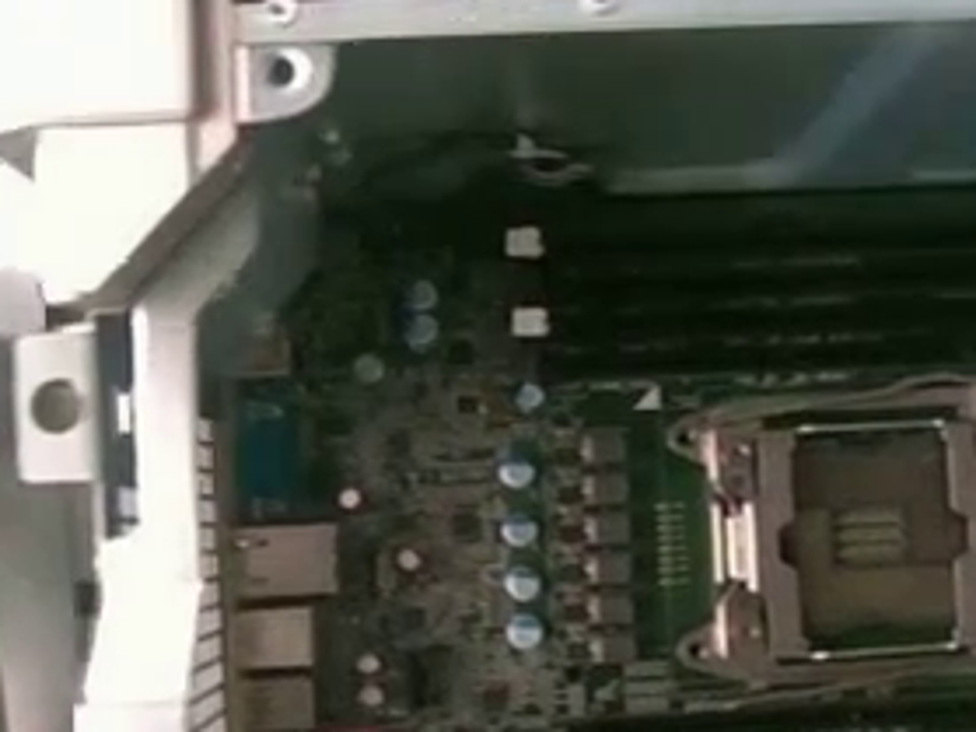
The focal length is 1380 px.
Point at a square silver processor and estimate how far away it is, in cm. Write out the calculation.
Location: (876, 509)
Endpoints: (856, 395), (874, 671)
Apparent span = √((874 - 856)² + (671 - 395)²) = 277 px
Real span ≈ 7.2 cm
Distance = focal length × real span / apparent span = 1380 × 7.2 / 277 = 35.9 cm
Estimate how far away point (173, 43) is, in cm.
21.1
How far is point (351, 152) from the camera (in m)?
0.30
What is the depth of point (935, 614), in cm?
36.0
